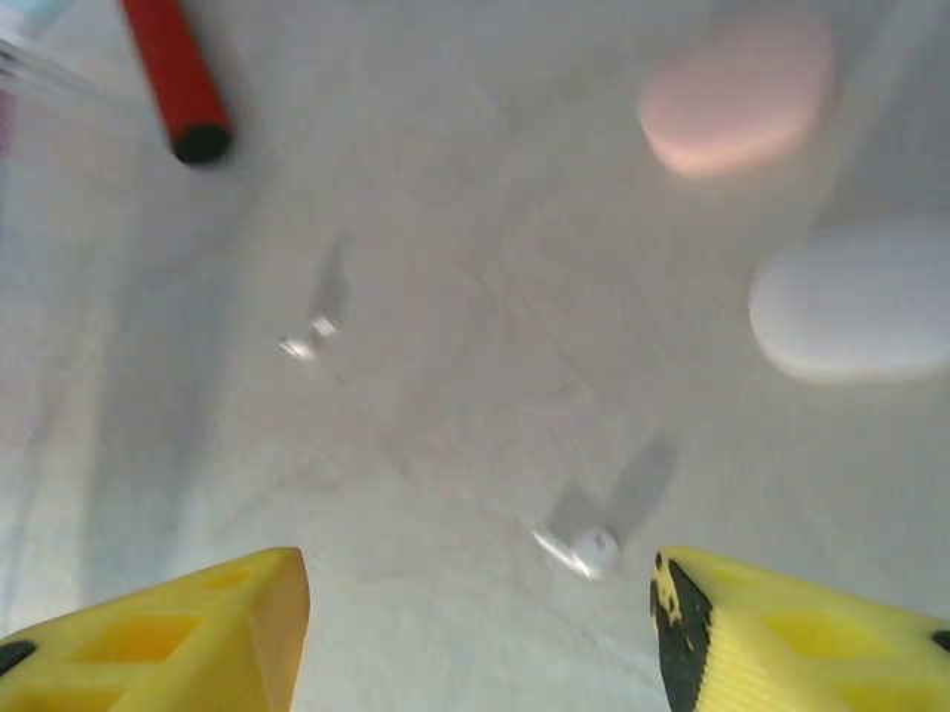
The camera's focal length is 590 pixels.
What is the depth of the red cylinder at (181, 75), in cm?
39.3
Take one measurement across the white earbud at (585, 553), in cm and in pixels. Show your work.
Real span ≈ 2.8 cm
Opposite edges: (548, 553), (618, 553)
Span in pixels = 618 − 548 = 70 px
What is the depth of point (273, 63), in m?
0.378
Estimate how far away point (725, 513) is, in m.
0.196
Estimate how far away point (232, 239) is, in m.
0.379
